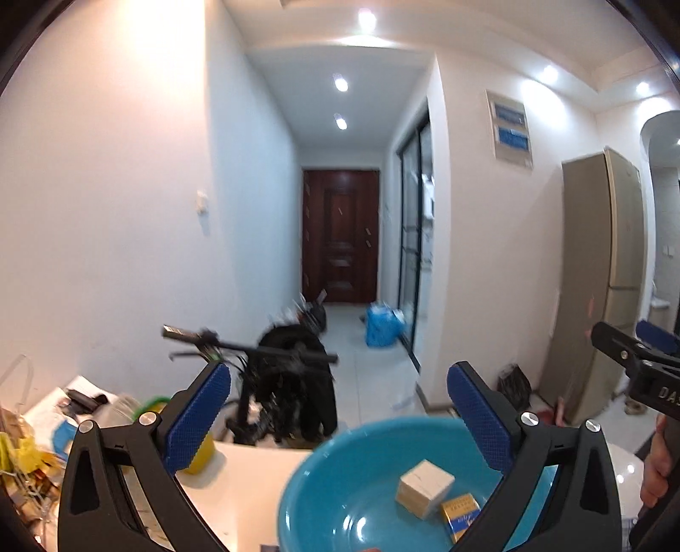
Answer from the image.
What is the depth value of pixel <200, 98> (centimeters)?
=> about 82.6 centimeters
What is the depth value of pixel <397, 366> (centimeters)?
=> about 215.6 centimeters
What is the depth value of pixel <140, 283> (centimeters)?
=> about 67.4 centimeters
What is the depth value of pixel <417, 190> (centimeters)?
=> about 212.2 centimeters
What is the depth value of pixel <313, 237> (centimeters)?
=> about 382.2 centimeters
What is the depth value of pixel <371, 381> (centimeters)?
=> about 192.1 centimeters
